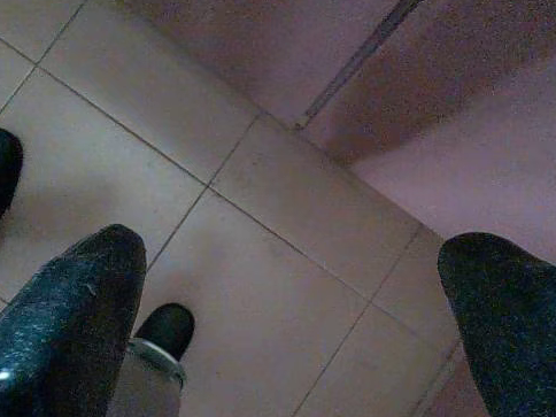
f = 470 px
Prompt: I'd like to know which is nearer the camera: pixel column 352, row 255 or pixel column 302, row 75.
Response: Pixel column 302, row 75

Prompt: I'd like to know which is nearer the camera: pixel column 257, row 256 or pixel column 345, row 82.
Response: Pixel column 345, row 82

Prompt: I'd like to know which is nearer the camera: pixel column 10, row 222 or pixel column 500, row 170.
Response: Pixel column 500, row 170

